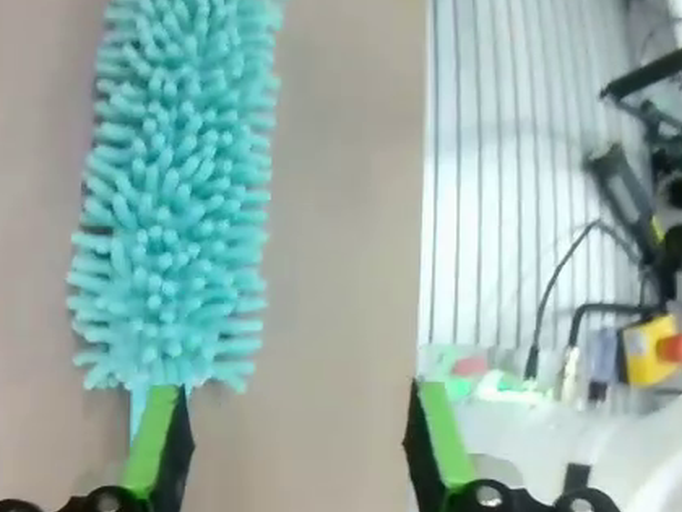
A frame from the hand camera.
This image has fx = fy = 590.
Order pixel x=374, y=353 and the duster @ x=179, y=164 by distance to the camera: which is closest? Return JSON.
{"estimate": "duster @ x=179, y=164"}
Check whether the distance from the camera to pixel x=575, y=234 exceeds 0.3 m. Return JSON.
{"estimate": true}
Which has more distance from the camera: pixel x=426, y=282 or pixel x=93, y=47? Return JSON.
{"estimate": "pixel x=426, y=282"}
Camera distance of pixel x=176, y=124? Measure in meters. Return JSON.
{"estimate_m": 0.308}
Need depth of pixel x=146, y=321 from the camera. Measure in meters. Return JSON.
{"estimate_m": 0.304}
